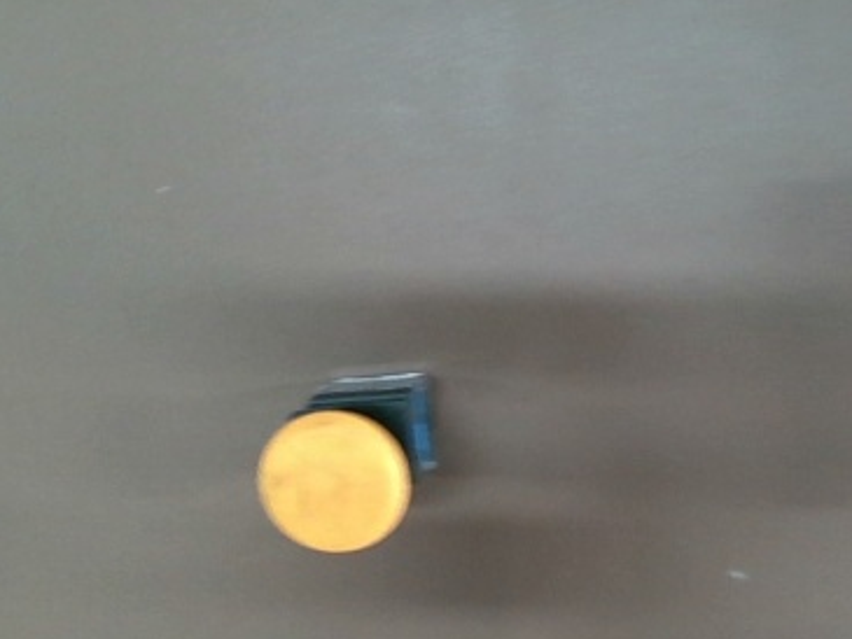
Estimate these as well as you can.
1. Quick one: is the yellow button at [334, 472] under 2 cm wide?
No
